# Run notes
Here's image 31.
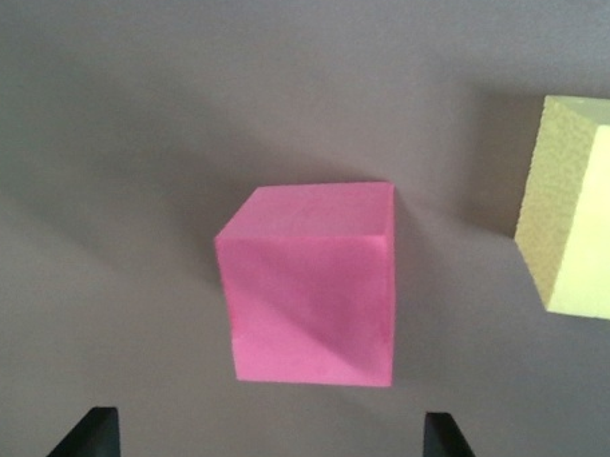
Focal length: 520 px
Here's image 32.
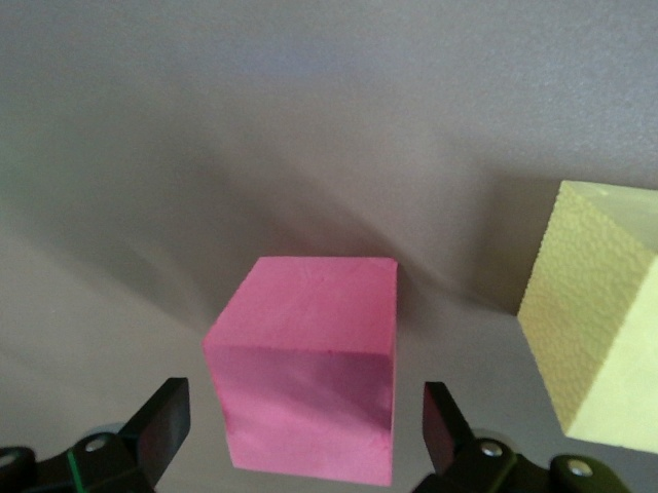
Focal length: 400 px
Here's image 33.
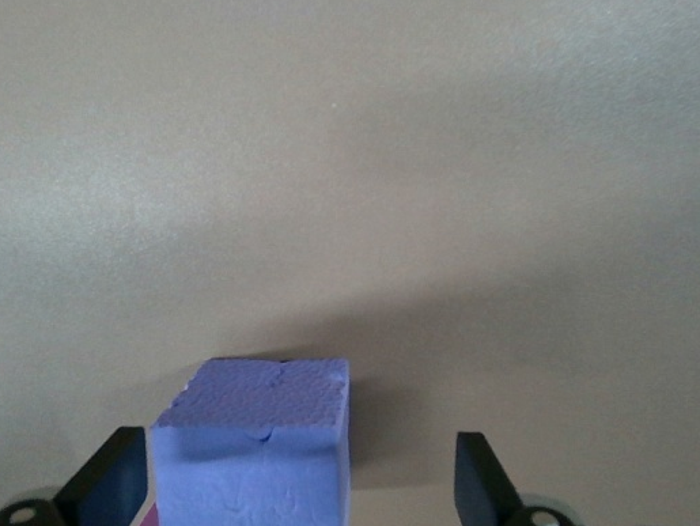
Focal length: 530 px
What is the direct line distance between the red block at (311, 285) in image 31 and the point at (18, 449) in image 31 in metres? 0.27 metres
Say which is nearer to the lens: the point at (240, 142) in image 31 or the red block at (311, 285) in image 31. The red block at (311, 285) in image 31
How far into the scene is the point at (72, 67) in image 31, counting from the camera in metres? 0.23 metres
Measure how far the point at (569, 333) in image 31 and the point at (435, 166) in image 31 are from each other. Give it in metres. 0.10 metres
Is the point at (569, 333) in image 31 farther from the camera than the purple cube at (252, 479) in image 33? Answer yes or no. Yes
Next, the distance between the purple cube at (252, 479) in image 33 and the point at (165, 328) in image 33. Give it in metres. 0.08 metres
